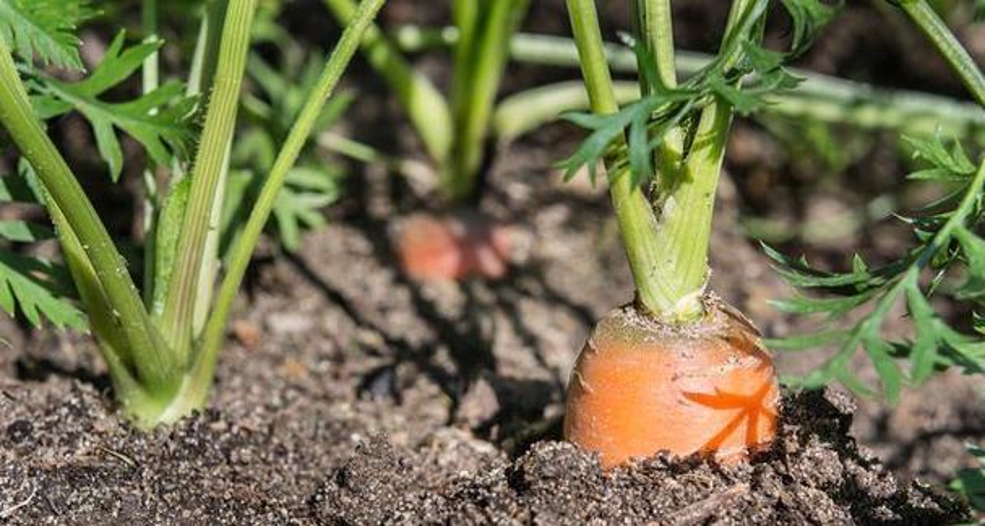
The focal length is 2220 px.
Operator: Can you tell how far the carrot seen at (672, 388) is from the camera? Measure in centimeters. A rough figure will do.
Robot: Looks like 43cm.
